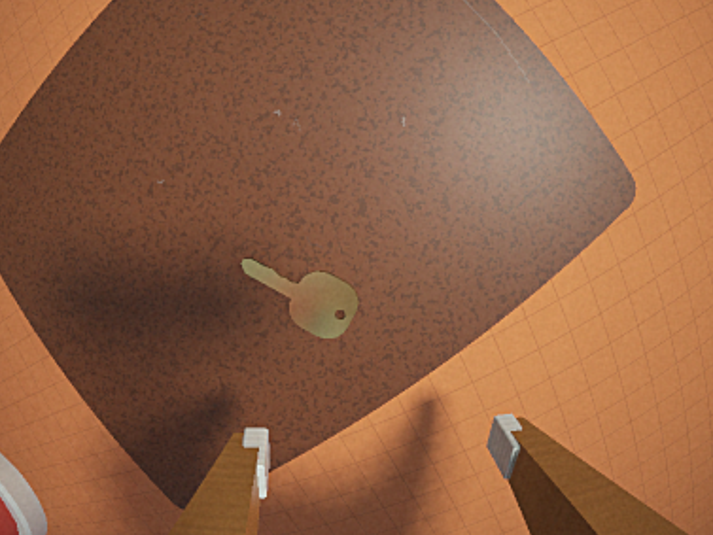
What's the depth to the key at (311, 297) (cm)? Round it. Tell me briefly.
About 16cm from the camera.
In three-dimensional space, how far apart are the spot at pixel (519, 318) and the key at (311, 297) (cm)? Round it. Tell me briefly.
roughly 8cm
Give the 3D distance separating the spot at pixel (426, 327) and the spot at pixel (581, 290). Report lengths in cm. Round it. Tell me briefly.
Close to 6cm.
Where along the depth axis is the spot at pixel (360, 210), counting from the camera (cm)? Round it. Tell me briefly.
It's about 16cm away.
